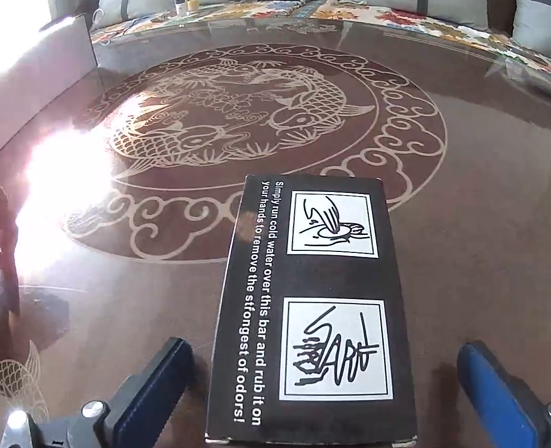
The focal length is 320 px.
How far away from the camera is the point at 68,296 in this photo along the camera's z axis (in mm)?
140

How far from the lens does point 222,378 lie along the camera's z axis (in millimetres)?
80

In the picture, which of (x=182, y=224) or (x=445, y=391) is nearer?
(x=445, y=391)

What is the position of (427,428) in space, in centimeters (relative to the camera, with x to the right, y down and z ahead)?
(5.4, 7.5, 8.8)

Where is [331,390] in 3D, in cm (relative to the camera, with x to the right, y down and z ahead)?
(1.4, 4.5, 7.5)

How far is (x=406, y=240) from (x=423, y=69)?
26.3 cm

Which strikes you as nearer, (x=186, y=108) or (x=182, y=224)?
(x=182, y=224)

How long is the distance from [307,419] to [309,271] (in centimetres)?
4.7

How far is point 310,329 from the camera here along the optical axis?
3.46 inches

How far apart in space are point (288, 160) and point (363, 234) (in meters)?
0.097

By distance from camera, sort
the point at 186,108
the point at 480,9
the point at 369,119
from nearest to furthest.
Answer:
1. the point at 369,119
2. the point at 186,108
3. the point at 480,9

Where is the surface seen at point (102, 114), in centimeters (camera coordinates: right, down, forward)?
(-18.1, -11.4, 27.7)

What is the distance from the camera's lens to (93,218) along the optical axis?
17.6 cm

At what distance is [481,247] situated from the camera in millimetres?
139

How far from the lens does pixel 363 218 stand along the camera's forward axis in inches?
4.46

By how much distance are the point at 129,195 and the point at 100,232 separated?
0.101ft

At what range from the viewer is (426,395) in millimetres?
97

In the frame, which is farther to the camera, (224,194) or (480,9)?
(480,9)

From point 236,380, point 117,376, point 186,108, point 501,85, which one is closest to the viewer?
point 236,380

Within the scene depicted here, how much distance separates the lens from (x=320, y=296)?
9.5 cm

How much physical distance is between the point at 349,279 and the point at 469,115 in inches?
9.07

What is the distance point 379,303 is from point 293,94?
8.38 inches

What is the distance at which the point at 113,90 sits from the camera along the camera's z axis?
32.0cm
